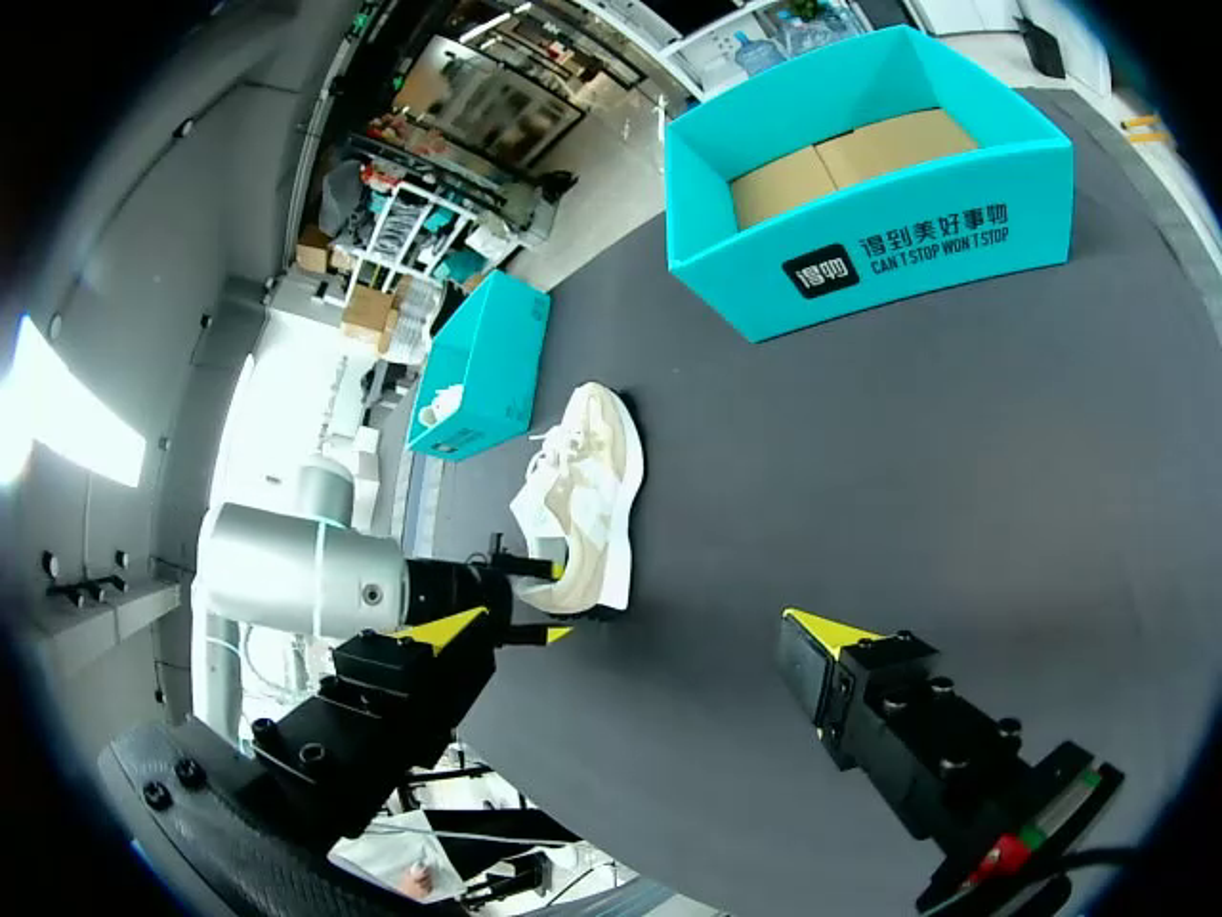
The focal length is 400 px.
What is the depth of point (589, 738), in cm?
44.0
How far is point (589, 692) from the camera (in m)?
0.458
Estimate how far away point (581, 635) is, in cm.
49.1
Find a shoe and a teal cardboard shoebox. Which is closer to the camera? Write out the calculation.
Shoe: at (569, 507), depth ≈ 41.7 cm
Teal cardboard shoebox: at (854, 205), depth ≈ 20.5 cm
Comparison: 20.5 < 41.7
Closer: teal cardboard shoebox
